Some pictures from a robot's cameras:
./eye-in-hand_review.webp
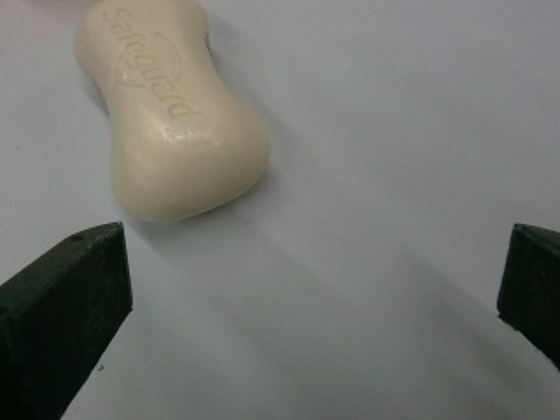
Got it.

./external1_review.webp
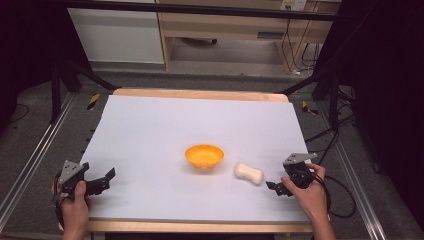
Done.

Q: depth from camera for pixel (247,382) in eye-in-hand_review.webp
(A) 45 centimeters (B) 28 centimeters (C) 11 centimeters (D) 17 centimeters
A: (C)
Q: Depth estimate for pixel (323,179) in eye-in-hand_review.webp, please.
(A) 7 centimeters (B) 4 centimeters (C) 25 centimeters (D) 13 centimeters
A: (D)
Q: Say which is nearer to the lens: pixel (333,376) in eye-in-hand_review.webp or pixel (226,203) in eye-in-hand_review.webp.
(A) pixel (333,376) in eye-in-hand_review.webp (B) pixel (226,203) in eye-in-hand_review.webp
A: (A)
